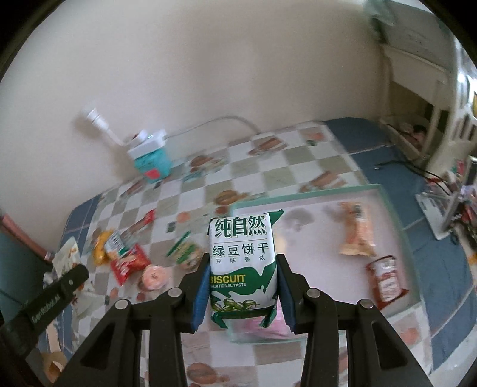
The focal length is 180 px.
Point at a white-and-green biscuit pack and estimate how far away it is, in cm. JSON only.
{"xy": [242, 262], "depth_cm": 10.1}
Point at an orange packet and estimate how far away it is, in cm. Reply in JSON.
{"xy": [354, 234], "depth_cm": 23.6}
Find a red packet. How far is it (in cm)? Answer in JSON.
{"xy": [386, 281], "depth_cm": 18.5}
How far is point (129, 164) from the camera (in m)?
0.502
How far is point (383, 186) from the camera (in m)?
0.301
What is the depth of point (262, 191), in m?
0.369
